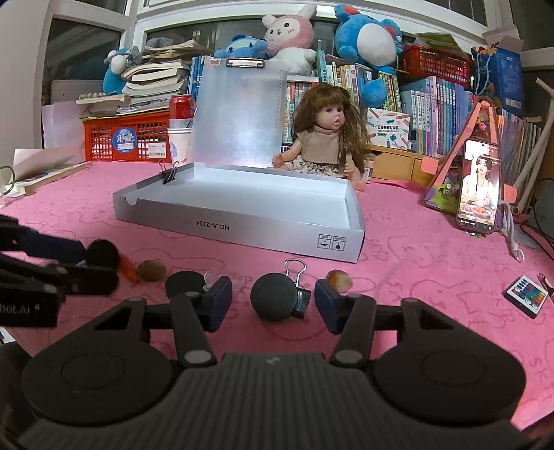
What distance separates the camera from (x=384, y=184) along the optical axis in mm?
610

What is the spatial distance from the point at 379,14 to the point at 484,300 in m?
0.89

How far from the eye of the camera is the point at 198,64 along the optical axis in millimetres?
587

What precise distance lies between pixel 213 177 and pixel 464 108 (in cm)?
72.1

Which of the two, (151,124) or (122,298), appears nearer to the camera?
(122,298)

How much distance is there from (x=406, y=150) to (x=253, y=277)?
580mm

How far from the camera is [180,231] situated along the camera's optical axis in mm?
279

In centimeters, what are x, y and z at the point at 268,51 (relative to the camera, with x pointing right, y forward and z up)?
(-1.5, 67.3, 51.8)

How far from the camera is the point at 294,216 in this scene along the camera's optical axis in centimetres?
35.1

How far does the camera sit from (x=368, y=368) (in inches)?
2.09

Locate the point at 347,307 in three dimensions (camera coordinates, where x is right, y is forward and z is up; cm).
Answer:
(2.9, 9.4, -3.4)

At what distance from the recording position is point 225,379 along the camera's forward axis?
1.90 inches

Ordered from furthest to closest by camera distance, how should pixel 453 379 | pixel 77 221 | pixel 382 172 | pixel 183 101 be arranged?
pixel 382 172
pixel 183 101
pixel 77 221
pixel 453 379

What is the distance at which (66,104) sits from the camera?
562 mm

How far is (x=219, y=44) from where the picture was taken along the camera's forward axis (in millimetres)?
771

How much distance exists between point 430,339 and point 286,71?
0.69 metres

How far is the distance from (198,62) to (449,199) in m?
0.69

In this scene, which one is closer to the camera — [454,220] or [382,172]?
[454,220]

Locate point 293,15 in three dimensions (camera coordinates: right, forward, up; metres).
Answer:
(0.061, 0.618, 0.640)

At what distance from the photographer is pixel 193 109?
58.7cm

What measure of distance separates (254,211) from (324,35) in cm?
73.1

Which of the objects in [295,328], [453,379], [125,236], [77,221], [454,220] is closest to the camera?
[453,379]

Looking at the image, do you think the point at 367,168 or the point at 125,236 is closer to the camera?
the point at 125,236
